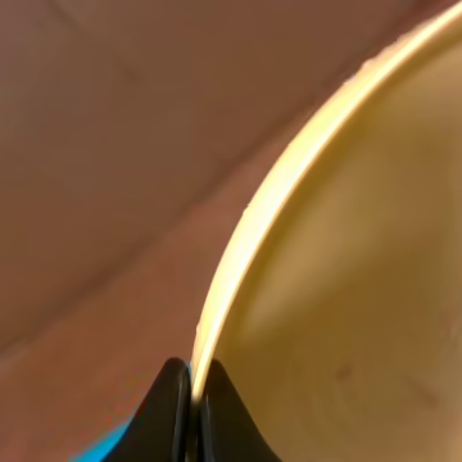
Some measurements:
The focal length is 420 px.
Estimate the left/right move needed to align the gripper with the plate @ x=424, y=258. Right 6.0 centimeters.
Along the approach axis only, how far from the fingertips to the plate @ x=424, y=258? Approx. 2.2 centimeters.
